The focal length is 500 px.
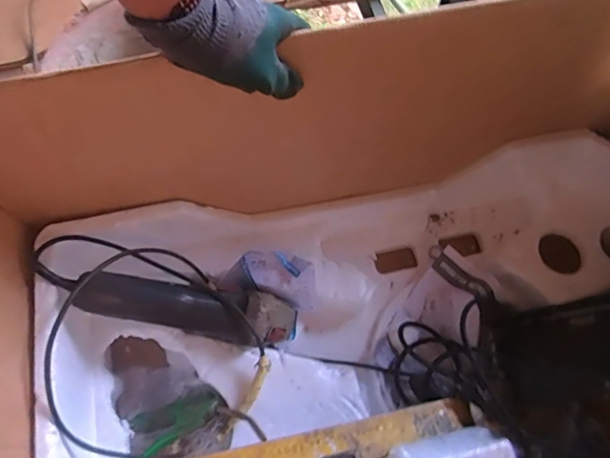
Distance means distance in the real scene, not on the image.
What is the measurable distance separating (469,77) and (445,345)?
0.36m

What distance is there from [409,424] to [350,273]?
210 millimetres

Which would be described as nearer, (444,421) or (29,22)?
(444,421)

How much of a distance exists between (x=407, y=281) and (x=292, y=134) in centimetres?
27.7

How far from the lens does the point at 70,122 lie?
0.48m

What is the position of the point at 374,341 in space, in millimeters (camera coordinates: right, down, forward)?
(98, 159, 702)

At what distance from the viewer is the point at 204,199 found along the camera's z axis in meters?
0.63

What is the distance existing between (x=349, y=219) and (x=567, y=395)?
350 mm

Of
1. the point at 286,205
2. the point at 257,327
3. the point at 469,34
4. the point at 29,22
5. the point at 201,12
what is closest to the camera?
the point at 201,12

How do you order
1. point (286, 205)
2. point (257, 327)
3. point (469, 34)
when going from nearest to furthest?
point (469, 34) → point (257, 327) → point (286, 205)

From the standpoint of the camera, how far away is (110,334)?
0.64 metres

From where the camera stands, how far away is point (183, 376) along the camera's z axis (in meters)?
0.70

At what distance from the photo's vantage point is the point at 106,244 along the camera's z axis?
61.2 cm

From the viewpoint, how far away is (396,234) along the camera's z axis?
29.84 inches

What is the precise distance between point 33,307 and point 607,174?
2.444 ft

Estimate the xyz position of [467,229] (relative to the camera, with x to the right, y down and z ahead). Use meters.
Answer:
(0.255, 0.002, 0.774)

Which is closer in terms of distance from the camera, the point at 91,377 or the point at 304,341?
the point at 91,377

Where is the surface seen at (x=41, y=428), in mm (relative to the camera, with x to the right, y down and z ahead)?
(-269, 204, 522)

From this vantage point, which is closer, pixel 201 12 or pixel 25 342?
pixel 201 12

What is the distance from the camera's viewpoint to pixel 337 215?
2.321 ft

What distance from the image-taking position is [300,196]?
0.68m

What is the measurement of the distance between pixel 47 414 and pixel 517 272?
0.61 meters

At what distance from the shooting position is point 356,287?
68.9 centimetres
